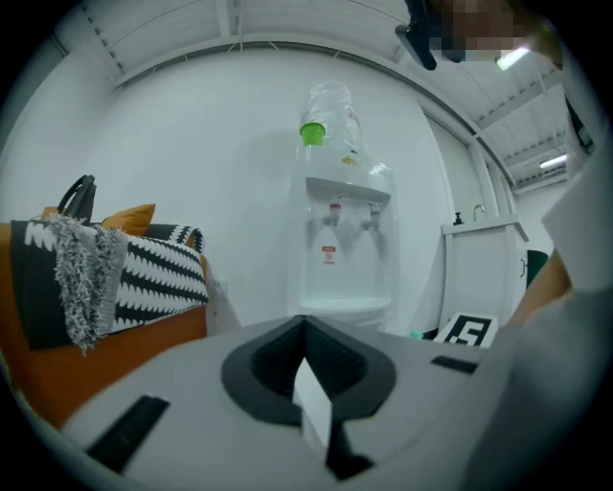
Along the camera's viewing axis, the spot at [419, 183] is 776 millimeters out.
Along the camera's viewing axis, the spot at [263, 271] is 603 millimeters out.
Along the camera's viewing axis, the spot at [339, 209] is 313 millimeters out.
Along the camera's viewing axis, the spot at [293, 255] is 313 millimeters out.
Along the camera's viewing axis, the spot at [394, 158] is 761 millimeters out.
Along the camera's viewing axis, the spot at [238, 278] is 585 millimeters out.
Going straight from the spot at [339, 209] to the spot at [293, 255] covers 145 millimeters.
